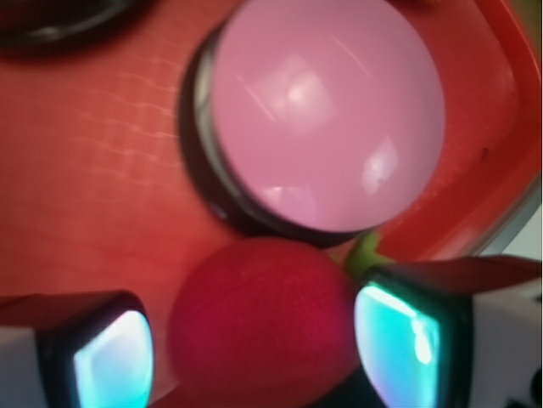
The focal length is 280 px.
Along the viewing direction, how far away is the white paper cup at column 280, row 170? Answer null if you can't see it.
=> null
